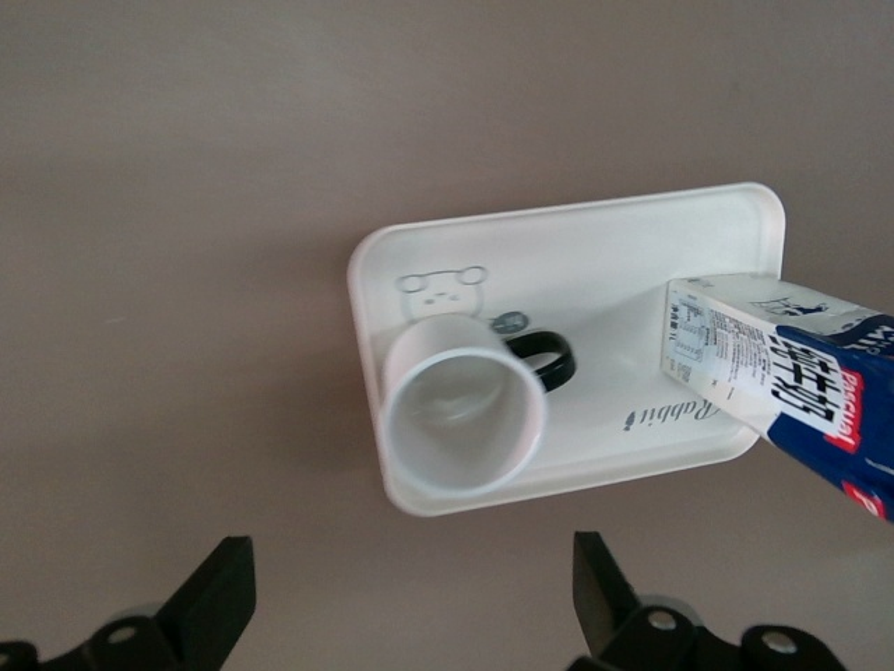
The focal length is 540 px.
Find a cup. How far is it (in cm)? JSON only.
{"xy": [464, 408], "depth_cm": 40.1}
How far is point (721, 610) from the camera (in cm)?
50.8
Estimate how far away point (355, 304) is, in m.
0.355
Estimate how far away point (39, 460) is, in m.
0.363
